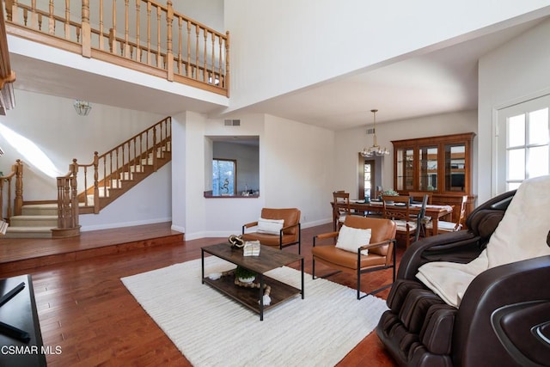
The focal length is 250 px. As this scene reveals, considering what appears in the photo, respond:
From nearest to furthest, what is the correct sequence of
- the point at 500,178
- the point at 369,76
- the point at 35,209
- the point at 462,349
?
the point at 462,349
the point at 500,178
the point at 369,76
the point at 35,209

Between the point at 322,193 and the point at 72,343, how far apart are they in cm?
598

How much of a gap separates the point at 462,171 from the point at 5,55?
21.9 ft

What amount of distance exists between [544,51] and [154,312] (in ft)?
14.4

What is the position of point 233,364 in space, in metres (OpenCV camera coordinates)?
(-0.28, 1.21, 1.69)

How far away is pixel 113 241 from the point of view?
450 centimetres

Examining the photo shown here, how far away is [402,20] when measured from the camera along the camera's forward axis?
243cm

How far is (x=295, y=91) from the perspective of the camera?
11.4 feet

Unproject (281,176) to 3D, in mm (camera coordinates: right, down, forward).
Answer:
(150, -160, 5875)

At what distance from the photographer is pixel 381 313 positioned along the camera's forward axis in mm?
2316

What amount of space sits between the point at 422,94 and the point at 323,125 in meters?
2.76

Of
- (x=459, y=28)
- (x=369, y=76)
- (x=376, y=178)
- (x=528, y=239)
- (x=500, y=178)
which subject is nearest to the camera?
(x=528, y=239)

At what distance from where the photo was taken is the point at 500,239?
1.83 meters

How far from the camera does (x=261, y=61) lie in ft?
13.0

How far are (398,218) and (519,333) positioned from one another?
3651mm

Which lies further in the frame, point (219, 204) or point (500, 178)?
point (219, 204)

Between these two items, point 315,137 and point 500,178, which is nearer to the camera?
point 500,178

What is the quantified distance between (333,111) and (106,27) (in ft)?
19.1

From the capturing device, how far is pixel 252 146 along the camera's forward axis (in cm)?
958

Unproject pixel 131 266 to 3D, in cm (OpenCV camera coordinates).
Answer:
(-206, 119, 362)

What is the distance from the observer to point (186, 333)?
2.03 m

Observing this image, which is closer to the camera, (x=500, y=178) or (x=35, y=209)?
(x=500, y=178)

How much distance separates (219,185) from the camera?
29.5 ft
